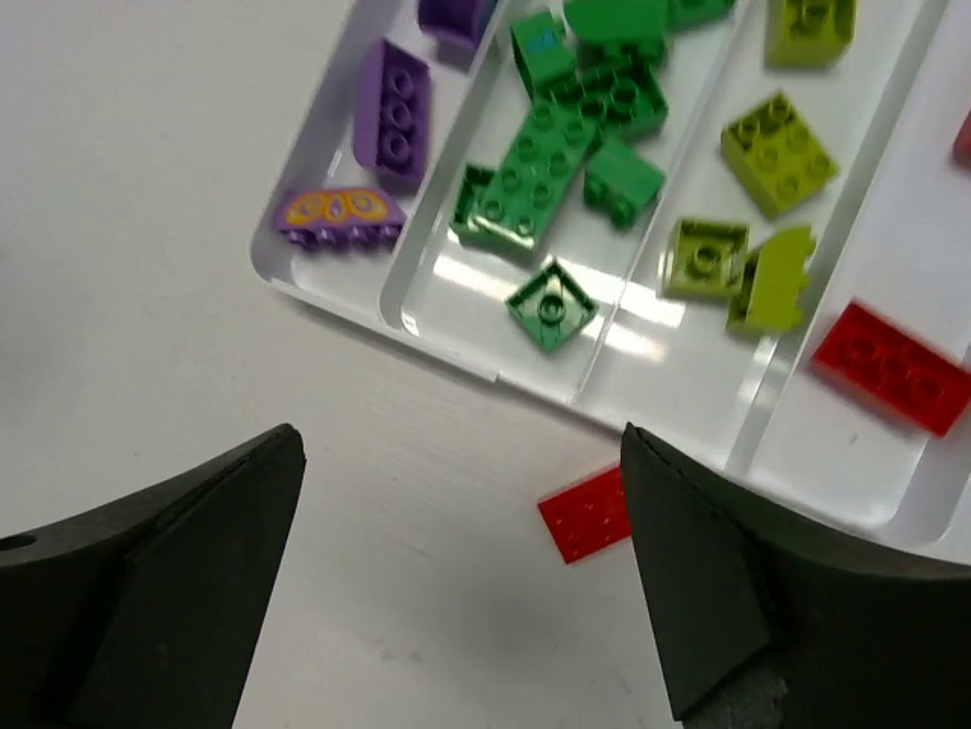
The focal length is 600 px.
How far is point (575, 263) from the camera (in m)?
0.30
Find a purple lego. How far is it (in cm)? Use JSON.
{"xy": [392, 117], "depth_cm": 28.7}
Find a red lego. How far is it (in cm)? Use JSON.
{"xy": [865, 353], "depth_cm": 26.3}
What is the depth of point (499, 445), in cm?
30.4
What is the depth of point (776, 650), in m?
0.07
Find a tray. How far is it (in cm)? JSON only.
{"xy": [656, 363], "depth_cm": 29.3}
